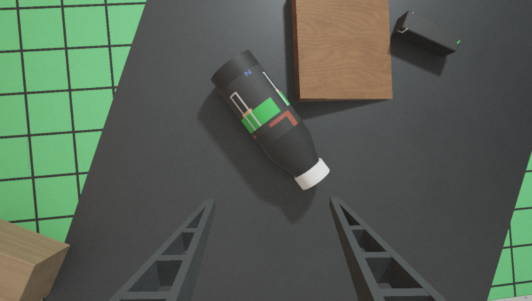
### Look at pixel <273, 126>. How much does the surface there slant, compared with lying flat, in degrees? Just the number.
12

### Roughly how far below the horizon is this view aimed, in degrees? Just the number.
85

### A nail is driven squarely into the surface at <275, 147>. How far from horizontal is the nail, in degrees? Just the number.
51

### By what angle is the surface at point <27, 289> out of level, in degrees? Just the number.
90

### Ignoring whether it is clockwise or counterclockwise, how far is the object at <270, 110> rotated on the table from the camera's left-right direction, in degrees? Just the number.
53

